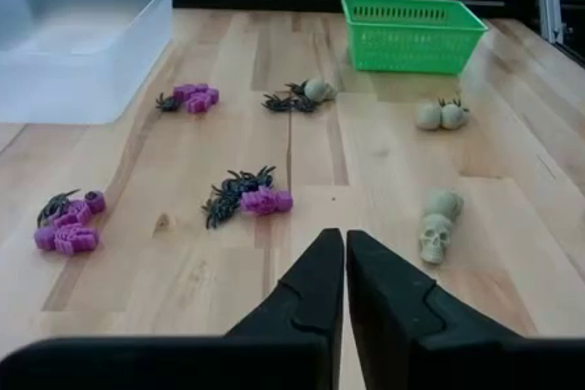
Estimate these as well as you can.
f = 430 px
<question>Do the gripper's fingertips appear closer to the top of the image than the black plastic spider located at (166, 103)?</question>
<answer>no</answer>
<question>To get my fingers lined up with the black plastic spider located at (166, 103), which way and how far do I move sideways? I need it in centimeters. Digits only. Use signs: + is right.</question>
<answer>-14</answer>
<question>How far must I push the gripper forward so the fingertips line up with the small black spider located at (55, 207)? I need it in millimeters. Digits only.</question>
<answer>152</answer>
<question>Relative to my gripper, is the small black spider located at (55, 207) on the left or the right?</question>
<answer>left</answer>
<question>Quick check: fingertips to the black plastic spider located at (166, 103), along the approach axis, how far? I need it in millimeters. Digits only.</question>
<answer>300</answer>
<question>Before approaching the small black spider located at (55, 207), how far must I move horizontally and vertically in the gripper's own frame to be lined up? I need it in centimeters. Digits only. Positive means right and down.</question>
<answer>-17, 6</answer>
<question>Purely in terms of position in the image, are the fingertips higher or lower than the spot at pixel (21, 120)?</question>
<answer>lower</answer>
